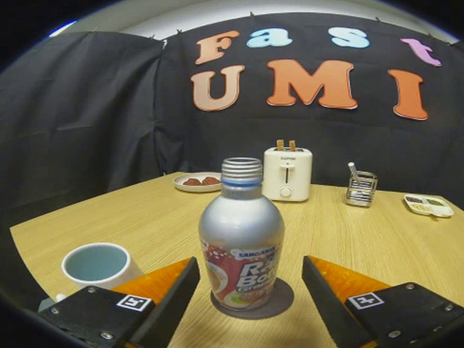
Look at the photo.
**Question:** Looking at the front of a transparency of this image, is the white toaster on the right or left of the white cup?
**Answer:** Right.

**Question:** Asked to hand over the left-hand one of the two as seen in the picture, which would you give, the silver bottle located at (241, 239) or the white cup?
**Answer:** The white cup.

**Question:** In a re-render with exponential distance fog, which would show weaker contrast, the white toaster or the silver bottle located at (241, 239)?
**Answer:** The white toaster.

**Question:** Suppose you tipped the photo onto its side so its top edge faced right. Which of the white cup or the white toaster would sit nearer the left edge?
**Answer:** The white cup.

